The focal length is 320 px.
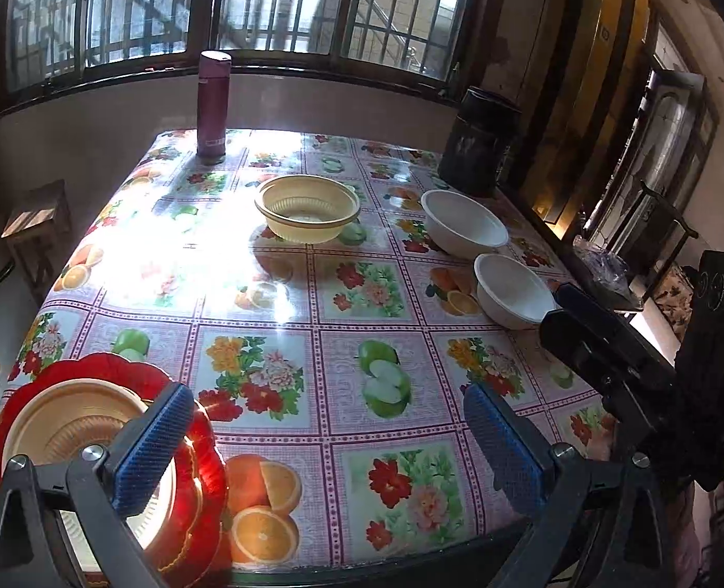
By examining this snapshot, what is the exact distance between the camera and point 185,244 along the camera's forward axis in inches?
13.91

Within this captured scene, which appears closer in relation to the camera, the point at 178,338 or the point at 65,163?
the point at 178,338

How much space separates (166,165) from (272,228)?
0.310 metres

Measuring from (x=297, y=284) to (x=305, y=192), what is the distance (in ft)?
0.581

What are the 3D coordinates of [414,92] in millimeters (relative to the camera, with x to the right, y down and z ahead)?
(263, -913, 1240)

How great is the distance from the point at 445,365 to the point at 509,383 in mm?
81

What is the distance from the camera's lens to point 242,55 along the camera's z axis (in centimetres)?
101.6

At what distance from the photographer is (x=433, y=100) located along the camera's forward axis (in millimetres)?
1274

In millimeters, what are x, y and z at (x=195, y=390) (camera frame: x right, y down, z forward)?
(-138, 82, 234)

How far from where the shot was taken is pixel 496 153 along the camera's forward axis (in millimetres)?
608

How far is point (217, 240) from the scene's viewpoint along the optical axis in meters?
0.375

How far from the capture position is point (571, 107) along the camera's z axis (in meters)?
1.169

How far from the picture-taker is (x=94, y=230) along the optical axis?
322 millimetres

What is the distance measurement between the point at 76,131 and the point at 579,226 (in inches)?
109.69

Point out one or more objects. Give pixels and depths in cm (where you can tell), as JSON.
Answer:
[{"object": "dark canister", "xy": [479, 141], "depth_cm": 59.7}, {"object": "cream plate", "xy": [74, 427], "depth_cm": 14.5}, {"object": "flowered tablecloth", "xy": [344, 313], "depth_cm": 33.8}, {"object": "yellow bowl", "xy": [308, 209], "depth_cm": 46.0}, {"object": "maroon flask", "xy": [213, 105], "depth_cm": 47.1}, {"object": "red scalloped plate", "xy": [199, 448]}]

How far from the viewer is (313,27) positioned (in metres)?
1.037

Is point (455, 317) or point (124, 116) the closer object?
point (455, 317)

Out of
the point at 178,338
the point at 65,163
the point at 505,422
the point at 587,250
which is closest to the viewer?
the point at 505,422
